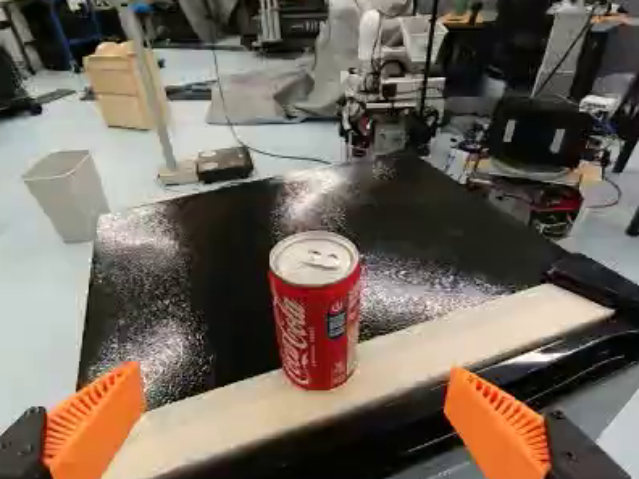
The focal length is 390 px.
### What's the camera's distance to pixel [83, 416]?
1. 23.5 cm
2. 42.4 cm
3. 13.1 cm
3

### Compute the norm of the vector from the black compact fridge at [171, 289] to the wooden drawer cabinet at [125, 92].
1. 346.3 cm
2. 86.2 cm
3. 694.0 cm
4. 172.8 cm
1

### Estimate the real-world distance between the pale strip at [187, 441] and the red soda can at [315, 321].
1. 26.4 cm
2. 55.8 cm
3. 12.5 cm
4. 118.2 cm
3

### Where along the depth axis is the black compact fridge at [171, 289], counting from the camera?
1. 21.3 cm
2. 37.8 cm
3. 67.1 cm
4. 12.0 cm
2

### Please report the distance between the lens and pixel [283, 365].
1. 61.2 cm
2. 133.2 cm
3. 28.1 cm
3

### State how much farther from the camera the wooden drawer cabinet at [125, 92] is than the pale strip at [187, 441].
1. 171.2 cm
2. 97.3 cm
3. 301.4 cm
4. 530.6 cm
3

